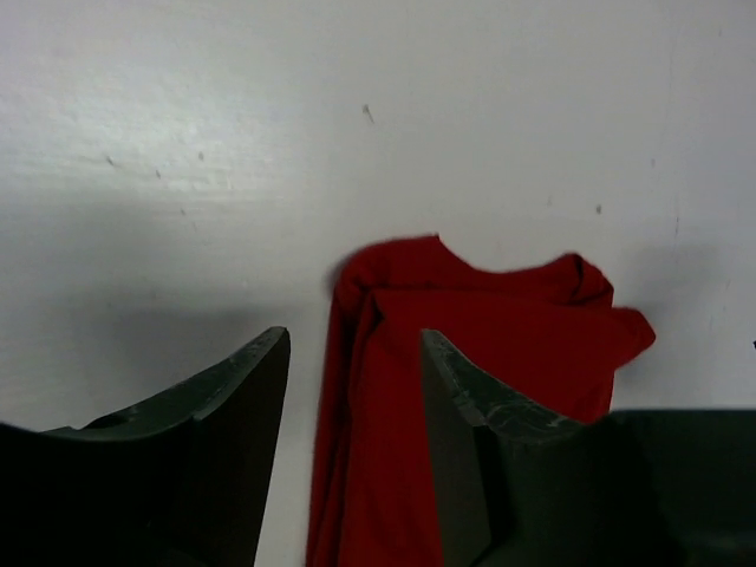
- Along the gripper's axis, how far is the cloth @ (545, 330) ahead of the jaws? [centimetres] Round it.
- 8 cm
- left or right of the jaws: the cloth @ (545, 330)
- right
